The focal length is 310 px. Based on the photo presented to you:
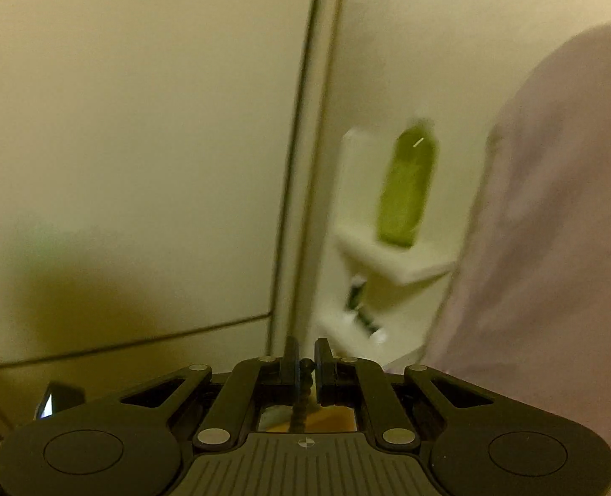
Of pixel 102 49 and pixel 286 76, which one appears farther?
pixel 286 76

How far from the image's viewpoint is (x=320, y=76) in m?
0.470

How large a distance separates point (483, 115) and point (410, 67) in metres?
0.131

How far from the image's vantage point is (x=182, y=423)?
0.062 meters

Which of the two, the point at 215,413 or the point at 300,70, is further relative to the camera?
the point at 300,70

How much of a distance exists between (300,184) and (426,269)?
280mm

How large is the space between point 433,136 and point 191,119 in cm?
32.5

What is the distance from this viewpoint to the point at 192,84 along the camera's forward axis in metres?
0.387

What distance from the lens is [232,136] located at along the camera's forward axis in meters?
0.449

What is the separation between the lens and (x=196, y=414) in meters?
0.069

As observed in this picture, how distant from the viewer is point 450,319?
1.120 ft

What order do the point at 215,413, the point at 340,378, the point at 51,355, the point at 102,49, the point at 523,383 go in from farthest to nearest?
1. the point at 51,355
2. the point at 102,49
3. the point at 523,383
4. the point at 340,378
5. the point at 215,413

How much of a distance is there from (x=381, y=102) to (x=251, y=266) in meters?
0.348

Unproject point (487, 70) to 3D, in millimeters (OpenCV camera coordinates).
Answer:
(203, -204, 271)

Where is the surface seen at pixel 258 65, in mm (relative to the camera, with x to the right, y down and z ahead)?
(-71, -281, 423)

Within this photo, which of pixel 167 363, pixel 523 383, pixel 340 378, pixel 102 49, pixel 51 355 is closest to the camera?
pixel 340 378

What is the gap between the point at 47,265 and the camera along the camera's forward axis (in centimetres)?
35.6

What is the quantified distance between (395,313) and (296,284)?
229mm

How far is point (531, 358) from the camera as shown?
0.833 feet

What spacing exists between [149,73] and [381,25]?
1.122ft

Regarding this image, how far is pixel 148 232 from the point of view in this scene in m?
0.433

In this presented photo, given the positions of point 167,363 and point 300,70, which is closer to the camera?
point 300,70

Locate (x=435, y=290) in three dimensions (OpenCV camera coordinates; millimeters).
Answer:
(164, 52, 375)
